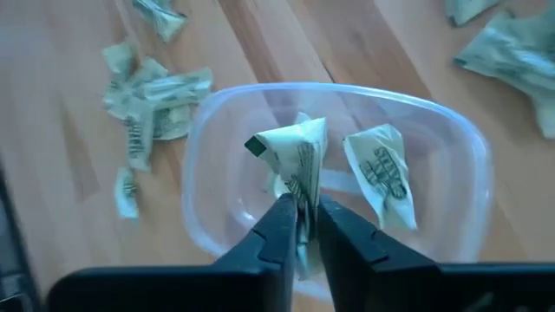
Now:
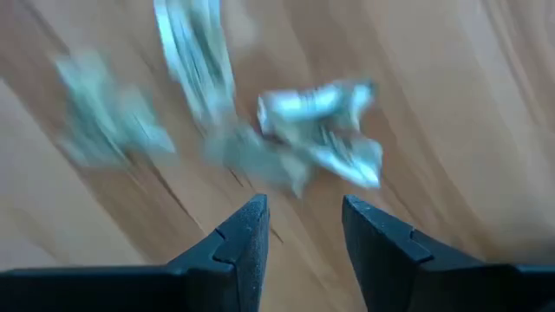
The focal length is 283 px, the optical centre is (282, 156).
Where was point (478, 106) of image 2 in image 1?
out of view
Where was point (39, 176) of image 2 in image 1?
out of view
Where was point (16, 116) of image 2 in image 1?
out of view
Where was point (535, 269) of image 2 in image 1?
on the gripper
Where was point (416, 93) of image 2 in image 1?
out of view
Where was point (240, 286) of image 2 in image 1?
on the gripper
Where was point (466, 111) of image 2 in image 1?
out of view
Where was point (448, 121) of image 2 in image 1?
out of view
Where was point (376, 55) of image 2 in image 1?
out of view
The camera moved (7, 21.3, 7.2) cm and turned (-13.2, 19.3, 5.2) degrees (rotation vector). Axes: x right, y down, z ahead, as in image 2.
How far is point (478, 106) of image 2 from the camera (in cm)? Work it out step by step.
Same point in image 1: out of view, so can't triangulate
Estimated depth ≈ 14.5 cm
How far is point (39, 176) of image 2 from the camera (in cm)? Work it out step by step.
Same point in image 1: out of view, so can't triangulate
Estimated depth ≈ 16.4 cm
